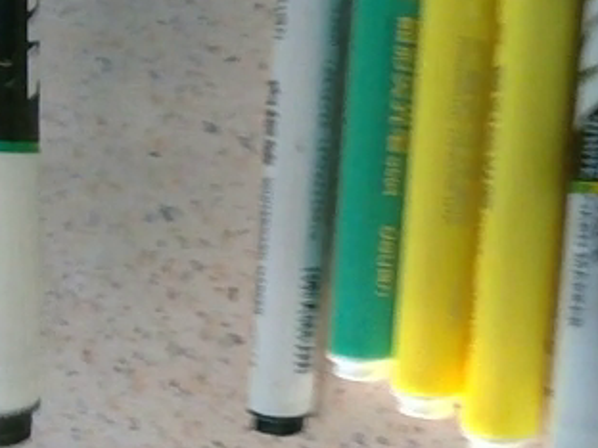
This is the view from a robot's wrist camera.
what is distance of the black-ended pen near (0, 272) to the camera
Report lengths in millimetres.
157 millimetres.
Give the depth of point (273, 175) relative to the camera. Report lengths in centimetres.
16.7 centimetres.
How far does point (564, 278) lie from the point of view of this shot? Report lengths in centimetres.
13.6 centimetres.
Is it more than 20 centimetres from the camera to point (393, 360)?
Nope.
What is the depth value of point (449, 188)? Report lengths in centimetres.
14.7 centimetres.
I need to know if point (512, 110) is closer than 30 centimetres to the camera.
Yep.
